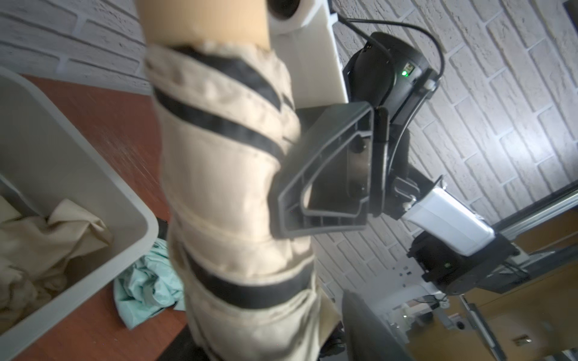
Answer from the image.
Q1. How far is the blue fabric @ (147, 287) beyond where the jaws currently end, along the gripper axis?
A1. Something like 11.8 centimeters.

Q2. how much to nudge the hand left or right for the blue fabric @ (147, 287)
A2. Roughly 18.0 centimeters to the left for the blue fabric @ (147, 287).

